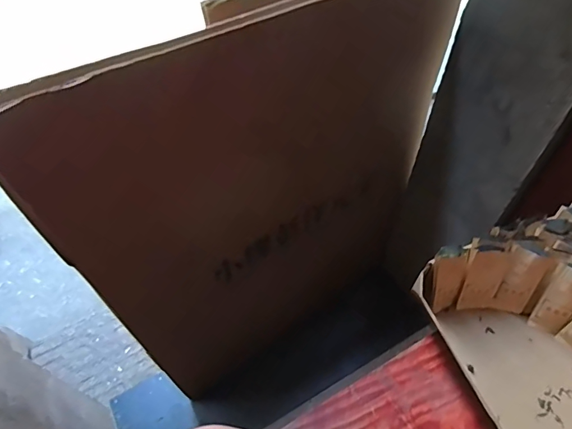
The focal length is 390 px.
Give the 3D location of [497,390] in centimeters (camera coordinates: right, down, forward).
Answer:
(28.3, 23.5, 48.1)

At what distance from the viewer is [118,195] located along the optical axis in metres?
0.555

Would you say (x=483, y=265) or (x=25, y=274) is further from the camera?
(x=25, y=274)

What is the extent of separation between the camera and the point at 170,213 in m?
0.628

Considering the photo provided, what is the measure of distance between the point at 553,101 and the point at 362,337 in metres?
0.759

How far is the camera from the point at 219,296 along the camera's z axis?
2.466 ft

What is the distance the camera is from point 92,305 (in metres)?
1.381

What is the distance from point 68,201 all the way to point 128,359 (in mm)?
794

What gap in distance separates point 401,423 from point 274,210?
431mm

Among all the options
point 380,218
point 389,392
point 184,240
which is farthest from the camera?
point 380,218

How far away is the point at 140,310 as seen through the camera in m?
0.654

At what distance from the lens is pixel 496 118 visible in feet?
2.252

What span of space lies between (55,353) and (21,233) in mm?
665

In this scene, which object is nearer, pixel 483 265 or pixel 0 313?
pixel 483 265

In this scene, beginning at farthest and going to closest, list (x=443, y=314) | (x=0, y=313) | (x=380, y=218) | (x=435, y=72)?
(x=0, y=313) > (x=380, y=218) > (x=435, y=72) > (x=443, y=314)

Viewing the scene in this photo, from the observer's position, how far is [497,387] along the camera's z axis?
0.483 m

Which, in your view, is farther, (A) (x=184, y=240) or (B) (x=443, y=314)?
(A) (x=184, y=240)

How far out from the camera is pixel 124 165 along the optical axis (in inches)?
21.17

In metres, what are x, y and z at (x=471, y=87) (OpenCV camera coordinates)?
(0.339, -0.228, 0.711)

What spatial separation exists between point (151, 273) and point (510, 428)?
0.566 m

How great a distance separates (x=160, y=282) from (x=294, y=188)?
0.298m

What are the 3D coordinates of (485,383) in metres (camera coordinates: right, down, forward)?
(0.269, 0.229, 0.486)

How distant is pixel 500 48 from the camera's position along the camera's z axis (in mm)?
641
